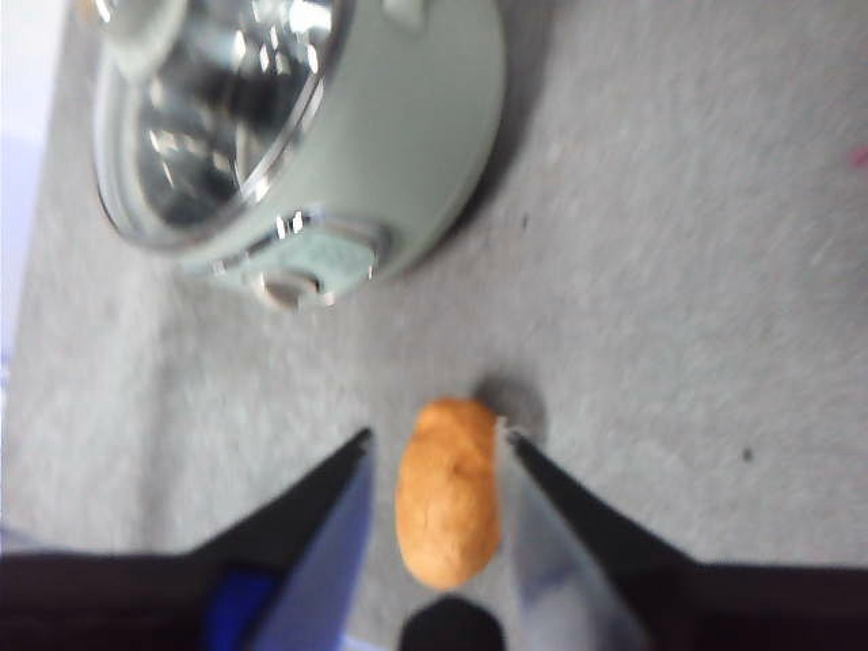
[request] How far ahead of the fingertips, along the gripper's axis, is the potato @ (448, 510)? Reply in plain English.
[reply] Looking down the gripper's axis, the fingertips are behind the potato @ (448, 510) by 13.7cm.
